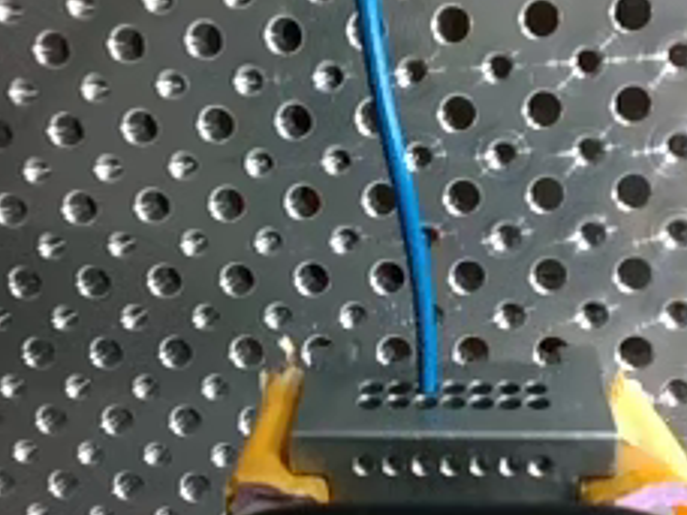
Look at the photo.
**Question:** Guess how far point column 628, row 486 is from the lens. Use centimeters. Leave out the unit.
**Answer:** 11.2

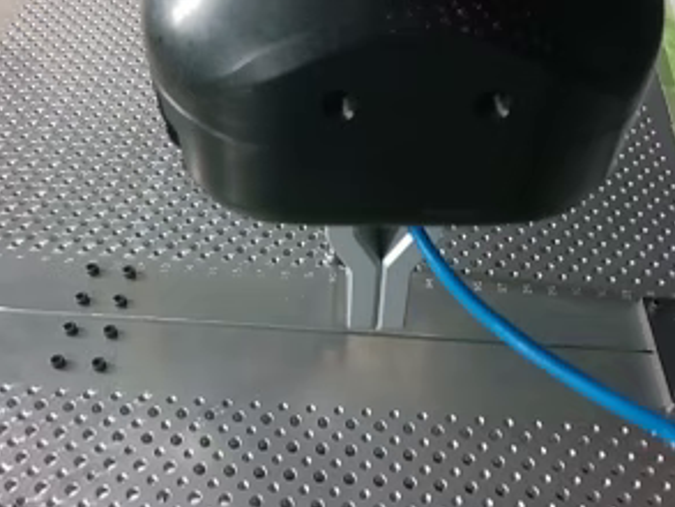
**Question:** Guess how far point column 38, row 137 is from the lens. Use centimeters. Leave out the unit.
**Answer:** 68.7

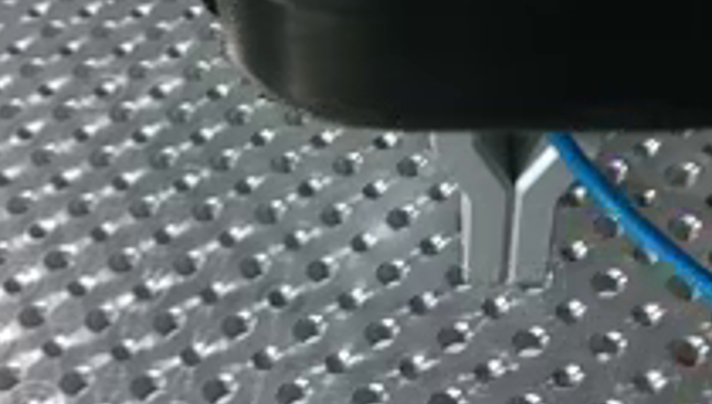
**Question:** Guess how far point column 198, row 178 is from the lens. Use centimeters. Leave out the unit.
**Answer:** 32.7

